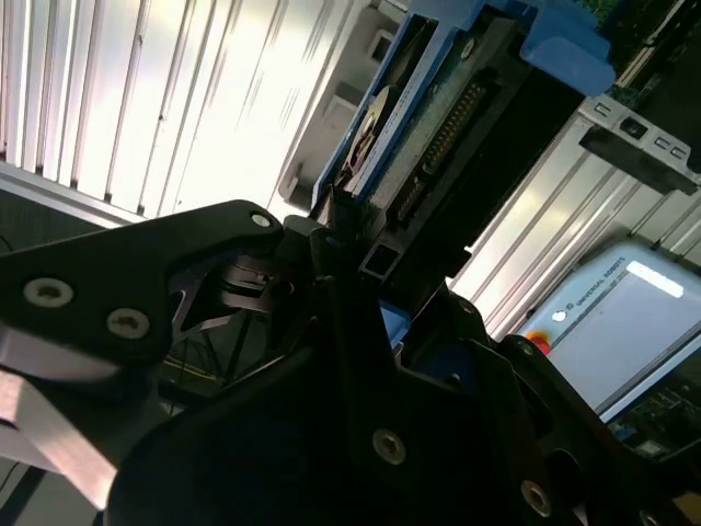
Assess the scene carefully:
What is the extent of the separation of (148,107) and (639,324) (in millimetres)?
659

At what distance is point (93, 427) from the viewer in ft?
0.202

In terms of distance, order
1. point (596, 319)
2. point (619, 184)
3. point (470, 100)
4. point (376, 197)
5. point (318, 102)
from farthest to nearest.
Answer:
1. point (596, 319)
2. point (619, 184)
3. point (318, 102)
4. point (376, 197)
5. point (470, 100)

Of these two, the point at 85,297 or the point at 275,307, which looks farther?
the point at 275,307

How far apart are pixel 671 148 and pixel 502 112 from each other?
0.288 meters

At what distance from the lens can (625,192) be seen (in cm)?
50.6

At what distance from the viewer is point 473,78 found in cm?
9.5

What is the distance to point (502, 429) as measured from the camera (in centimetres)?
7.9

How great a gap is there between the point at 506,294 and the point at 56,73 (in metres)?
0.589

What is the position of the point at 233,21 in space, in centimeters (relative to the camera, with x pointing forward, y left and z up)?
(42.2, 11.2, 23.5)

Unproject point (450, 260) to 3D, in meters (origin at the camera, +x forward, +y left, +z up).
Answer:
(0.113, -0.026, 0.000)

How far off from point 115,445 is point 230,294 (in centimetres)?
4.8

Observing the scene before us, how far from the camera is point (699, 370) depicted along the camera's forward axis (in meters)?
1.696

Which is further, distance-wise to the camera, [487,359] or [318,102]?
[318,102]

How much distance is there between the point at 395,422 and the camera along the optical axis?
70 millimetres

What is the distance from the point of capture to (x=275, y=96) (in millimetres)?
458

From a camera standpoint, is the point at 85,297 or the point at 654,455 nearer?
the point at 85,297

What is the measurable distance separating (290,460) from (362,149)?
128 millimetres

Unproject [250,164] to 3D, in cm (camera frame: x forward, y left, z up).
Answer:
(49.9, 11.3, 11.0)

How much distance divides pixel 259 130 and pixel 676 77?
1.361 ft

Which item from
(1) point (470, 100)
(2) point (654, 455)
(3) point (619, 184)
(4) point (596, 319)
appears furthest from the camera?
(2) point (654, 455)

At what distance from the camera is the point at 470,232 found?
10.8 cm

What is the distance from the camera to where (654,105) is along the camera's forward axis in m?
0.415
